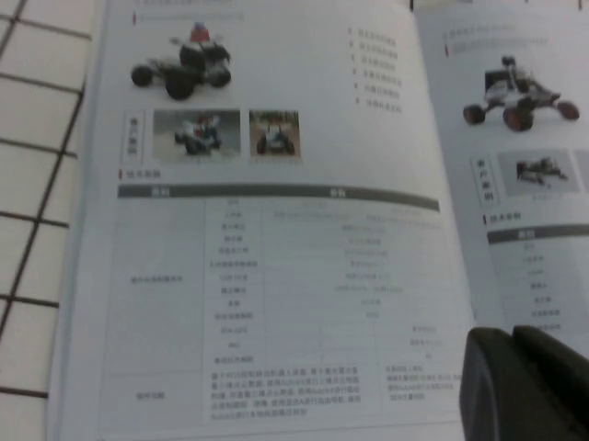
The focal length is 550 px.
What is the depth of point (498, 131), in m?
0.34
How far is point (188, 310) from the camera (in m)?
0.27
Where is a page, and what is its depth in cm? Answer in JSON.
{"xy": [271, 291], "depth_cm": 28.0}
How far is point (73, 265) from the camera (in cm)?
28.4
